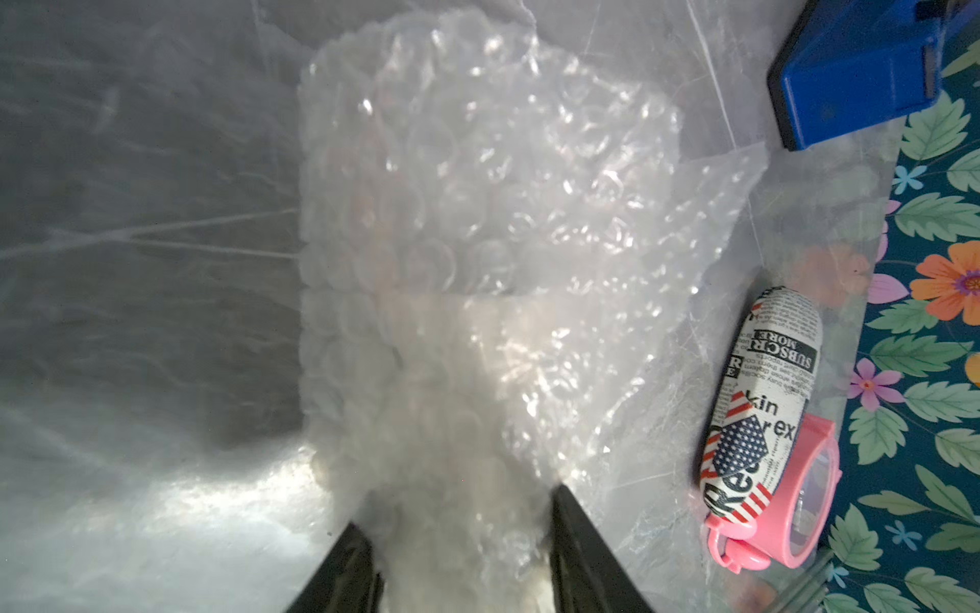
The true length of the label at pixel x=770, y=369, not its pixel size, is 153 millimeters.
